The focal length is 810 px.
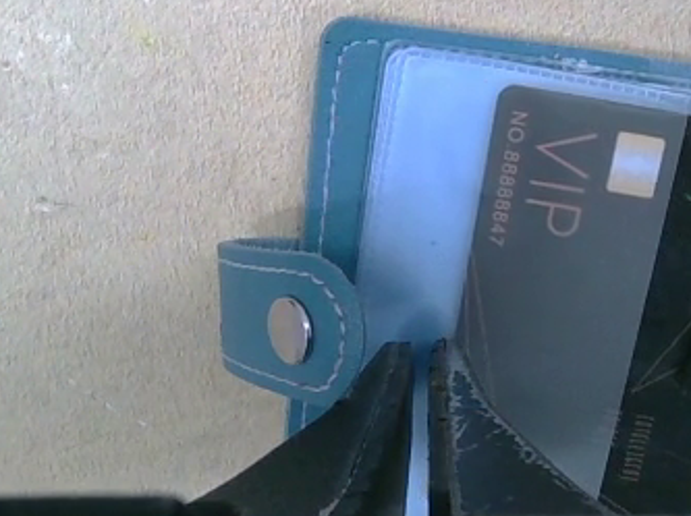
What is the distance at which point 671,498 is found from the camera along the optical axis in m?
0.16

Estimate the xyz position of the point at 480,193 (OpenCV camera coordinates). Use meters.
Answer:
(0.025, -0.012, 0.144)

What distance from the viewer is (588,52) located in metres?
0.14

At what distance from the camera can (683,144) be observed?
14.0 centimetres

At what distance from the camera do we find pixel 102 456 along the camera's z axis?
0.16 m

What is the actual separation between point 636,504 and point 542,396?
0.108ft

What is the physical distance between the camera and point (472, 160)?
0.468 ft

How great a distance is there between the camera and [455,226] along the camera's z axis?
14.6 centimetres

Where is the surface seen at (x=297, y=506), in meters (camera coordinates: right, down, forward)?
(-0.004, 0.023, 0.076)

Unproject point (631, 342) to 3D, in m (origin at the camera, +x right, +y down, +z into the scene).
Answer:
(0.055, 0.016, 0.150)

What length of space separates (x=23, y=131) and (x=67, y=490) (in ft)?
0.23

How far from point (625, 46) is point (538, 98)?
0.02 meters

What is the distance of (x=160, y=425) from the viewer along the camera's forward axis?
162 mm

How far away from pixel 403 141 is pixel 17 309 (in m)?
0.08

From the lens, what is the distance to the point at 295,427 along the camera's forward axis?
0.16 meters

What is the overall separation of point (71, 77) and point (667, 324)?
0.381 feet

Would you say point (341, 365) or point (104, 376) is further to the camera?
point (104, 376)

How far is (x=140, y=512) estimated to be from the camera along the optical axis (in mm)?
35
